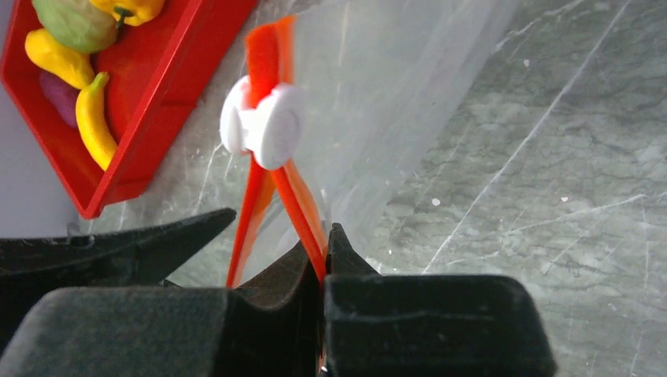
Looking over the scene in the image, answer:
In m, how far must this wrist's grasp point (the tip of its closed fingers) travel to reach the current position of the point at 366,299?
0.117

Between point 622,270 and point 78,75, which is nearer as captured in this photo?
point 622,270

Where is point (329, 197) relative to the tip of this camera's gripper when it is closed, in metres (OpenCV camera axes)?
(-0.004, -0.008, 0.203)

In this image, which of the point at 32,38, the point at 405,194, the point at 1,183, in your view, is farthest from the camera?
the point at 1,183

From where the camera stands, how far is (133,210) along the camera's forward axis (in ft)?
1.742

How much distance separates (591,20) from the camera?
0.773 feet

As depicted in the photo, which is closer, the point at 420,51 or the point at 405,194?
the point at 420,51

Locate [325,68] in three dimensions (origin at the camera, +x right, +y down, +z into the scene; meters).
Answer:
(-0.014, -0.116, 0.334)

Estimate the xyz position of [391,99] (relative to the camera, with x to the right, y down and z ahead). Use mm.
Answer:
(47, -80, 313)

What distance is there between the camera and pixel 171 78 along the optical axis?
1.140ft

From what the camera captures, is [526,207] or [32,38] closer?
[526,207]

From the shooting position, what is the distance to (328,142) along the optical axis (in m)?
0.344

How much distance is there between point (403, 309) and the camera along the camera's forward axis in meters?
0.032

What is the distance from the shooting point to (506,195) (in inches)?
10.91

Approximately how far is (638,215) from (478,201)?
0.106 meters

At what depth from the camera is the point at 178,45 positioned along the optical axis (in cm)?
32.1

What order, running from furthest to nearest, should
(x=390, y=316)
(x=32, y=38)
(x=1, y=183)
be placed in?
1. (x=1, y=183)
2. (x=32, y=38)
3. (x=390, y=316)

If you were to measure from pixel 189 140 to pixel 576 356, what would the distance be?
0.469 meters

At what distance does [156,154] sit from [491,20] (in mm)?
420

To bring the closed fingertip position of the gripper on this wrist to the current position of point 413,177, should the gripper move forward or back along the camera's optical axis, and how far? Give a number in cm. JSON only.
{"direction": "forward", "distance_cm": 16.3}

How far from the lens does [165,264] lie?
201 mm

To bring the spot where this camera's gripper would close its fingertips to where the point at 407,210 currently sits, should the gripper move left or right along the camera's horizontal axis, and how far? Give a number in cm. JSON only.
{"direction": "right", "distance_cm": 6.9}

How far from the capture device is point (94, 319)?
0.106 feet

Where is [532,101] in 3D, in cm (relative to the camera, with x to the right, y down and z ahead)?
(14.7, -6.5, 25.9)

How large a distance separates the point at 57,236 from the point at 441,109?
0.716 meters

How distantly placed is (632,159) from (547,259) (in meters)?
0.094

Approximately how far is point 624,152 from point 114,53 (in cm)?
60.7
